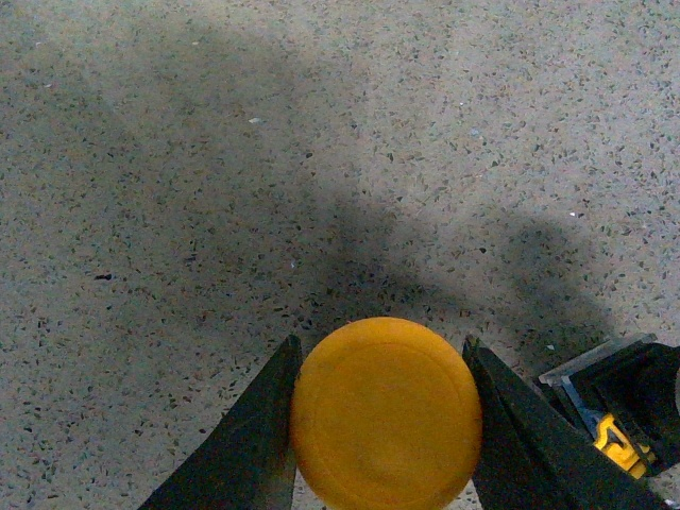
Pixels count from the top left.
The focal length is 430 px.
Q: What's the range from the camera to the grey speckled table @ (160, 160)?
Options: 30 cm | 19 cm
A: 19 cm
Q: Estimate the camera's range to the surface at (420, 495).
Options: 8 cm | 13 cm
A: 8 cm
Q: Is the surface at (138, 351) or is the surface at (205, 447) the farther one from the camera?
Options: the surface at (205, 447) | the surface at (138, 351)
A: the surface at (138, 351)
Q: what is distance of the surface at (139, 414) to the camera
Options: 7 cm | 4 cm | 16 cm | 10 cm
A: 16 cm
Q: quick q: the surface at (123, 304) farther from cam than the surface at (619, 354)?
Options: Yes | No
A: Yes
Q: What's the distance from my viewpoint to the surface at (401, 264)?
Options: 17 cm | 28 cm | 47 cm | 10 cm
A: 17 cm
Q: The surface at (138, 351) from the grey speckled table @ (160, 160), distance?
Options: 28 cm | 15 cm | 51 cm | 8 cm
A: 8 cm
